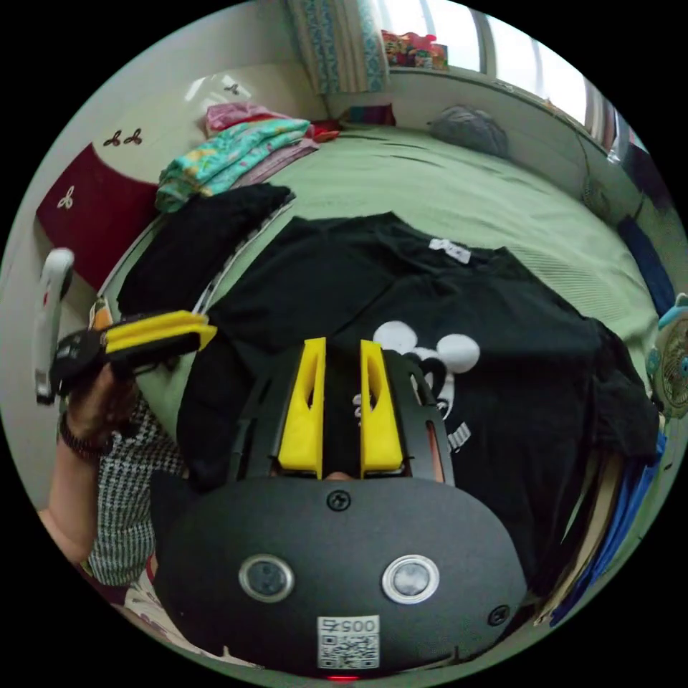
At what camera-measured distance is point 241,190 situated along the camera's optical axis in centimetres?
36.7

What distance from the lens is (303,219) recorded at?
0.319 m

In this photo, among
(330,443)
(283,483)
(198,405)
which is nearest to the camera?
(283,483)

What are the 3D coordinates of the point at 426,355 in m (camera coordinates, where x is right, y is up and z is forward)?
(0.092, -0.006, 0.210)

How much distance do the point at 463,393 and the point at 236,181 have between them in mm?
827

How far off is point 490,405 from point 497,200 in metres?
0.553

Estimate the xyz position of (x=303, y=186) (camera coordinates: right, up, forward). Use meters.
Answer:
(-0.109, 0.458, 0.457)

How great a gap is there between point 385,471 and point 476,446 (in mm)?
188

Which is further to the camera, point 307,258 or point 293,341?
point 307,258

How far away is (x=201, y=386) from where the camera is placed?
0.255 m

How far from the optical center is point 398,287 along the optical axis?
26.6cm

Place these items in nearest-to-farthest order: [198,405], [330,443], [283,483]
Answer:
1. [283,483]
2. [330,443]
3. [198,405]

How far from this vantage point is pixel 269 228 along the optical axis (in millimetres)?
369

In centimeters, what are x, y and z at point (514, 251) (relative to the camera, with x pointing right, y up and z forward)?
(31.5, 17.9, 26.5)

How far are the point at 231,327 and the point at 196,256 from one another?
0.180 m

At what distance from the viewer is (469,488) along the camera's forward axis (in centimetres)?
16.2

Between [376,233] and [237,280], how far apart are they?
240 mm

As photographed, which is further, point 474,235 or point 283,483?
point 474,235

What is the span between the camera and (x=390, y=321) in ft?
0.805

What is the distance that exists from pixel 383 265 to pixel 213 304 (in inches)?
10.63

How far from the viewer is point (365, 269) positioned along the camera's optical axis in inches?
11.06

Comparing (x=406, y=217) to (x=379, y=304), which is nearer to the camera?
(x=379, y=304)

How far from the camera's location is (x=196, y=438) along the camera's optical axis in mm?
234
